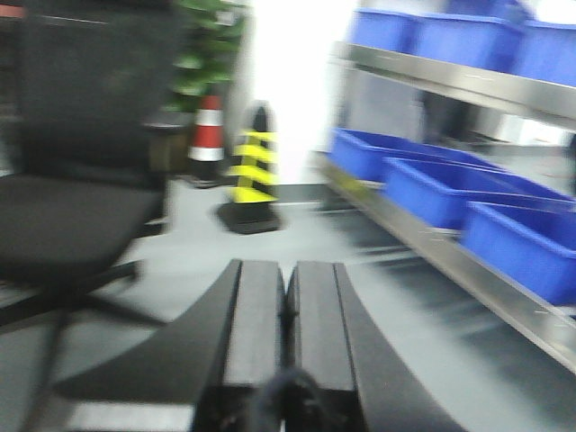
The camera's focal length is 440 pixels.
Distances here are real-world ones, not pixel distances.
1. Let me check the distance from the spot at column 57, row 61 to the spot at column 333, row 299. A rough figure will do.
1.6m.
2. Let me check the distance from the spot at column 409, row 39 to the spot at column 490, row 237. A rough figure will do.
1.0m.
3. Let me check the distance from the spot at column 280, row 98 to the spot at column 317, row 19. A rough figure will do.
0.4m.
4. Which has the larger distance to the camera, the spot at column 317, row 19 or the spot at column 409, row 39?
The spot at column 317, row 19.
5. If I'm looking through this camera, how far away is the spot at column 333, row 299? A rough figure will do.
0.1m.
